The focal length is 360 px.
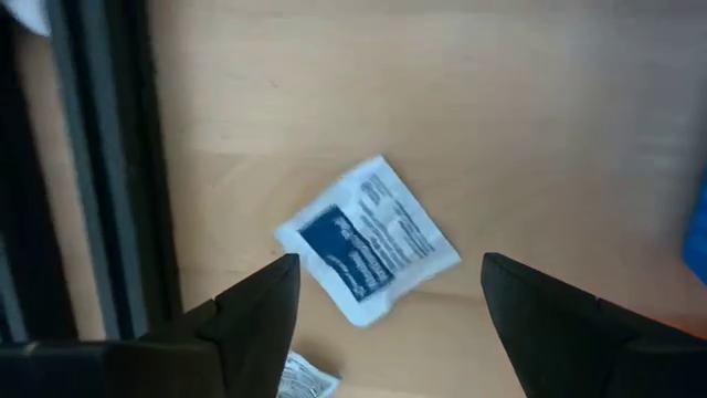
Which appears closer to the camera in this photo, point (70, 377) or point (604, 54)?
point (70, 377)

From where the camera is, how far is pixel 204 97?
121 millimetres

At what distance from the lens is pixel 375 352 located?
0.138m

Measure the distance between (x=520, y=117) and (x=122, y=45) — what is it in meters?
0.121

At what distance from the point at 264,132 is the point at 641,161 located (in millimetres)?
118

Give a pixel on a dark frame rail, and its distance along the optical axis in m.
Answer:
[99,166], 0.113 m

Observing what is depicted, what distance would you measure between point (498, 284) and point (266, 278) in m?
0.060

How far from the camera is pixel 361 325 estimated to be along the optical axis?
0.134 m

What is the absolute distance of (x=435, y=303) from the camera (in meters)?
0.129

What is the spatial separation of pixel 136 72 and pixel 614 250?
0.162 m

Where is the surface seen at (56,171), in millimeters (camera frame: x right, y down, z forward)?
(-116, -12, 136)

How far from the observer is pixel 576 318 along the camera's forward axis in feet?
0.220

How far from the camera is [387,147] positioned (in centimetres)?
11.7

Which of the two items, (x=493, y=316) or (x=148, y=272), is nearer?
(x=493, y=316)

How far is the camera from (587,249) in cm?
11.6

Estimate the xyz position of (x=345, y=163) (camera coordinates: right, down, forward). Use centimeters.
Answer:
(-0.4, -1.3, 12.0)

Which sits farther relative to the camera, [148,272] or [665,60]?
[148,272]

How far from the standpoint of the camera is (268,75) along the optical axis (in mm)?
116
